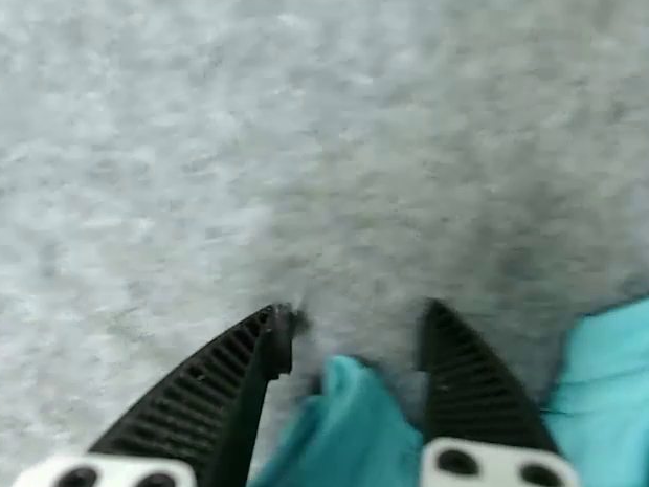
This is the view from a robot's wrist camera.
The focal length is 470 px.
More than 0.2 m between the camera and the surface at [151, 114]? Answer yes or no. Answer: No
Say the depth of the surface at [497, 248]. I need it in meters. Roughly is fine. Answer in a sentence. Answer: Relative to the camera, the surface at [497, 248] sits at a depth of 0.11 m.
What's the spatial distance between the surface at [258, 69] and the surface at [644, 323], in meters? Roughly is fine. Answer in a sentence. Answer: The distance from the surface at [258, 69] to the surface at [644, 323] is 0.11 m.
What is the distance between the camera and the surface at [66, 334], in meters? Roughly is fine. Answer in a sentence. Answer: The surface at [66, 334] has a depth from the camera of 0.12 m.
Range to the surface at [507, 218], in meters? Roughly is fine. Answer in a sentence. Answer: The camera is separated from the surface at [507, 218] by 0.11 m.
Distance of the surface at [258, 69] from the lens, in meters? Roughly is fine. Answer in a sentence. Answer: The distance from the camera to the surface at [258, 69] comes out to 0.09 m.
